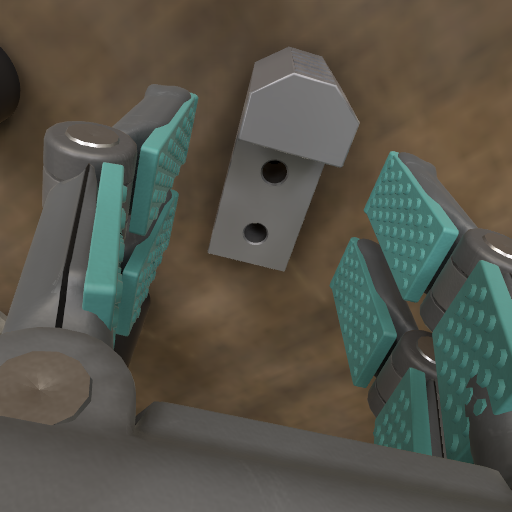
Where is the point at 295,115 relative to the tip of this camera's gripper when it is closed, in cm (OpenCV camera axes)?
(0.7, -3.1, -0.1)

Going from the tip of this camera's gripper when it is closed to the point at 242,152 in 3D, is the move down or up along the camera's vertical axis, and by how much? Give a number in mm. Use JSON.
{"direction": "up", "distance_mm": 27}

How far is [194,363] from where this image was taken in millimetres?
243

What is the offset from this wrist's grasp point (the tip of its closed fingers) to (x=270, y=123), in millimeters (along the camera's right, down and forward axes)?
(0, -29, 0)

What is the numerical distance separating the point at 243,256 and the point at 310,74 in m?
0.08

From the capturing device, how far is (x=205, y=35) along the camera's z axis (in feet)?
0.52

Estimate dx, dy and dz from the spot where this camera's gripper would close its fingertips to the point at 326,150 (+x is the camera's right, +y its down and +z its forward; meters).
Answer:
(0.016, -0.022, 0.004)

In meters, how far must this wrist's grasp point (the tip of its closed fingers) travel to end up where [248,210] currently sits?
0.04

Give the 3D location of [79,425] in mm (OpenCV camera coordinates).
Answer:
(-14, 13, 36)

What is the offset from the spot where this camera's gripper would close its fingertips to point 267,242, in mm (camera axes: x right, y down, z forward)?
(0, 3, 49)

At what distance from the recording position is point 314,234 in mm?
199

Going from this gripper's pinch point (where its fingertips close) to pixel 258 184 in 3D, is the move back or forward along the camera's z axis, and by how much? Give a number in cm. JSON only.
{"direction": "forward", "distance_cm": 3.6}

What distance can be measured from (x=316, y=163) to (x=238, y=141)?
2.8 centimetres

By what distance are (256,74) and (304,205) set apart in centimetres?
5.0

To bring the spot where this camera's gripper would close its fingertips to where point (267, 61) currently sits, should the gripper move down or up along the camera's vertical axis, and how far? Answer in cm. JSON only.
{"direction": "up", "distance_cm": 5.6}

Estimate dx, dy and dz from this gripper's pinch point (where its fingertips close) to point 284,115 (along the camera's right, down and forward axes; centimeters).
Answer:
(0.4, -3.1, -0.1)

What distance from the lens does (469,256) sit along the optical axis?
91 mm

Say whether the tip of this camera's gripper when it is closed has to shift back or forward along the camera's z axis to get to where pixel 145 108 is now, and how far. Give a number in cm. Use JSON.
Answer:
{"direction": "back", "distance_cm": 2.4}

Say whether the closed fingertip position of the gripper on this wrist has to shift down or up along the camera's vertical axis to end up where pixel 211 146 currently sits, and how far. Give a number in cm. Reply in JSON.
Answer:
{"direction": "up", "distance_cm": 3.4}

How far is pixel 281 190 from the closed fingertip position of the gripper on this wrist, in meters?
0.04
